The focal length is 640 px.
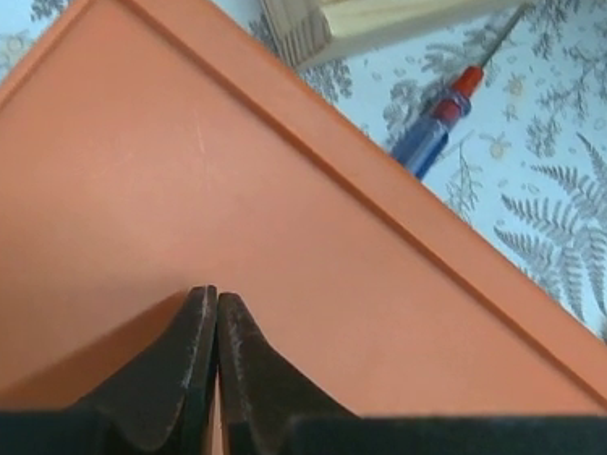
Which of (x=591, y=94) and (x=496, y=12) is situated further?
(x=591, y=94)

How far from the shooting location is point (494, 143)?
38.0 centimetres

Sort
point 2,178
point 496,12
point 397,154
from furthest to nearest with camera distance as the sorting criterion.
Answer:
point 496,12 → point 397,154 → point 2,178

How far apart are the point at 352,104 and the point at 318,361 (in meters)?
0.207

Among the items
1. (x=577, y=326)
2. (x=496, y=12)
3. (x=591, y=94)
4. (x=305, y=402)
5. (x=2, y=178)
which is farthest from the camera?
(x=591, y=94)

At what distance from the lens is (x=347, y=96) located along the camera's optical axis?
342mm

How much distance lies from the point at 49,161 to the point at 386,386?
102mm

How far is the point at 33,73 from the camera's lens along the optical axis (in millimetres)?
136

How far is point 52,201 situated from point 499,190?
0.295 meters

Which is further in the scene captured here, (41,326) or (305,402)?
(41,326)

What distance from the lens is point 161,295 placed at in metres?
0.146

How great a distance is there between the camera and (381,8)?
0.291 meters

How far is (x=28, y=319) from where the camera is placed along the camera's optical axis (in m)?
0.132

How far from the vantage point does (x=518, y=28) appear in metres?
0.396

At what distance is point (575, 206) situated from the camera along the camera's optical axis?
40.2 centimetres

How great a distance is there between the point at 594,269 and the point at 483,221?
8.6 cm

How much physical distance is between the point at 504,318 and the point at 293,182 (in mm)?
73

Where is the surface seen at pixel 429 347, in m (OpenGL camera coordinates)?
(0.033, -0.032, -0.176)

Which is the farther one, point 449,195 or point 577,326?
point 449,195

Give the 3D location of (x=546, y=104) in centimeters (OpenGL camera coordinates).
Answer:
(14.4, 7.4, -39.9)

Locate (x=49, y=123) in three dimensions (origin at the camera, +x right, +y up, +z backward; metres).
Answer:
(-0.057, 0.023, -0.137)

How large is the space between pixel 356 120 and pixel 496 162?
0.300 ft

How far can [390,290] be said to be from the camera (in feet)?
0.566
